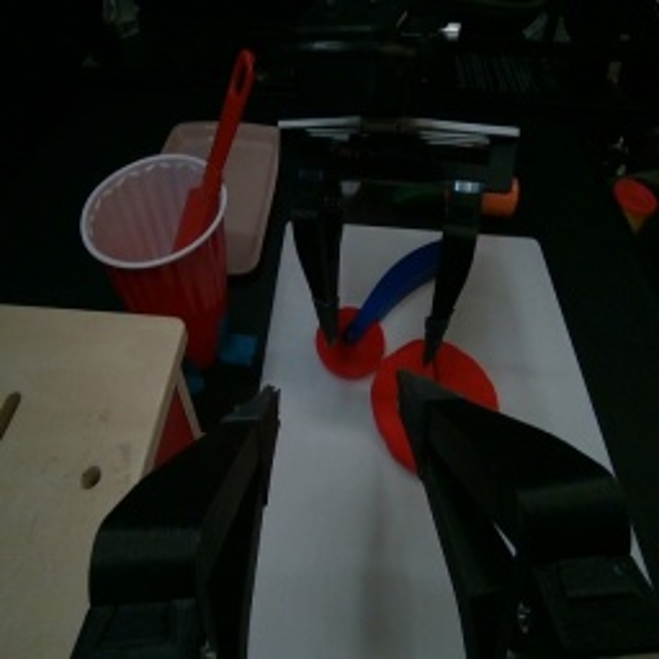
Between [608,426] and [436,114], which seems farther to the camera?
[436,114]

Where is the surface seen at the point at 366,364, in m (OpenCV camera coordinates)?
(0.030, 0.019, 0.338)

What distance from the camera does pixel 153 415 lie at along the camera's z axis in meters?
0.195

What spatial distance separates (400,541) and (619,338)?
0.265 m

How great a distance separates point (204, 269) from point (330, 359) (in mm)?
117

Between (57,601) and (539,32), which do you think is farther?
(539,32)

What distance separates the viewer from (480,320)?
38.0 centimetres

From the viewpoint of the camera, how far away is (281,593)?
0.852ft

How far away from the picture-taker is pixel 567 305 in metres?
0.395

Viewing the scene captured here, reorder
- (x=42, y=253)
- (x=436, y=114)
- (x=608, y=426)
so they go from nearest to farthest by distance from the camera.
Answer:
(x=608, y=426) < (x=42, y=253) < (x=436, y=114)

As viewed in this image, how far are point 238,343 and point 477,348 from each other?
214mm

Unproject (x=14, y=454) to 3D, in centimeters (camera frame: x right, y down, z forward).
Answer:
(-14.4, 4.1, 18.2)

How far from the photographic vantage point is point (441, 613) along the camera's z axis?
25.5 centimetres

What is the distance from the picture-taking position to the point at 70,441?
0.186 meters

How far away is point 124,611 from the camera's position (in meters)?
0.069

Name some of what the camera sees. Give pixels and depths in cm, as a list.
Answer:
- red cup [155,232]: 33.2 cm
- red stick [227,129]: 27.6 cm

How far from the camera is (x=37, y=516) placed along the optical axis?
16.9cm

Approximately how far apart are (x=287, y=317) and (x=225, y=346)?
58 mm
